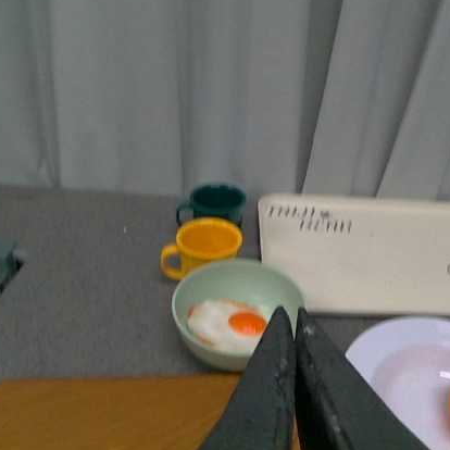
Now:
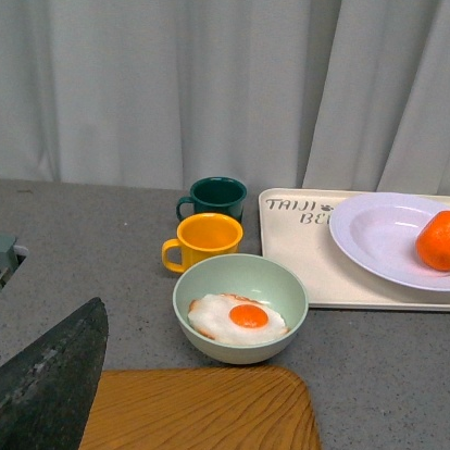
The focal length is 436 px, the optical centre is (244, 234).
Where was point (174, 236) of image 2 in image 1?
[173, 242]
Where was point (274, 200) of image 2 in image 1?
[273, 205]
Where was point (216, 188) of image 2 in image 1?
[216, 194]
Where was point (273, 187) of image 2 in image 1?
[272, 192]
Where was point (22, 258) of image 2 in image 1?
[21, 263]
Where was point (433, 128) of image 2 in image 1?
[432, 135]
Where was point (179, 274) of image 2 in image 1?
[178, 280]
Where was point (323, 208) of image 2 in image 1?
[322, 213]
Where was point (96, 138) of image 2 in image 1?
[95, 144]
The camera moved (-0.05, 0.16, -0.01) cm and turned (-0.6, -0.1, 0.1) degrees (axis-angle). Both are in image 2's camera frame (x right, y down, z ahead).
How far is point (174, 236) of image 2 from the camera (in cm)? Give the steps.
Same point in image 1: (173, 242)
Lens distortion: small
Without the rotation = (173, 242) rotated by (0.6, 0.1, -0.1) degrees = (174, 238)
Disparity in y = 238 − 236 = 2 px, too small to triangulate
Estimated depth ≈ 61.5 cm
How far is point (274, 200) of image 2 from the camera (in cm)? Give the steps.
Same point in image 1: (273, 205)
Lens distortion: small
Without the rotation = (273, 205) rotated by (0.6, 0.1, -0.1) degrees = (274, 200)
Disparity in x = 274 − 274 = 0 px, too small to triangulate
Estimated depth ≈ 70.4 cm
